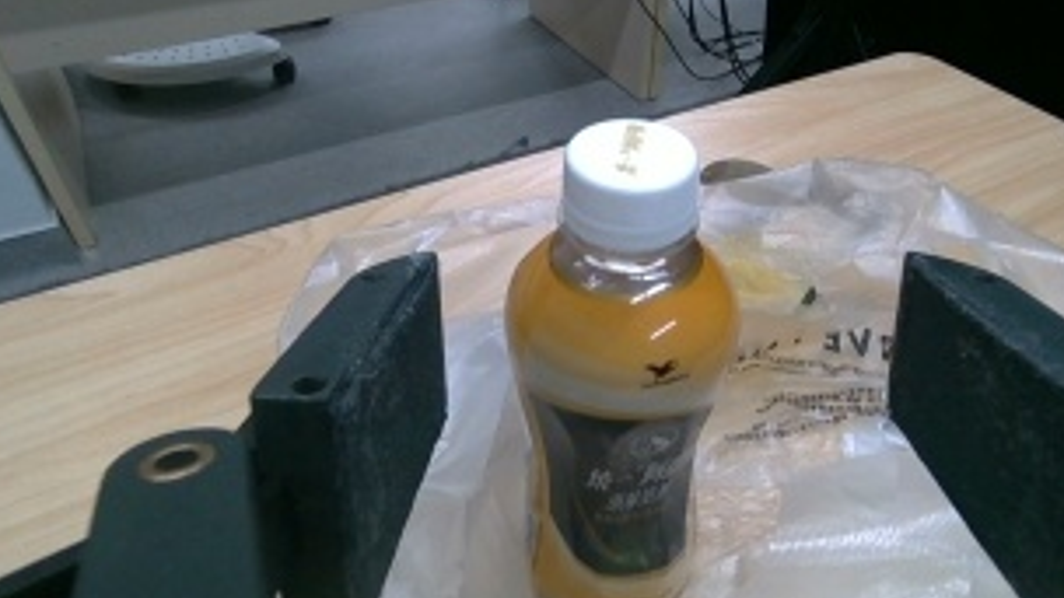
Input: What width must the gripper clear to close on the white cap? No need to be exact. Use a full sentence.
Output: Measured across, the white cap comes to 3 centimeters.
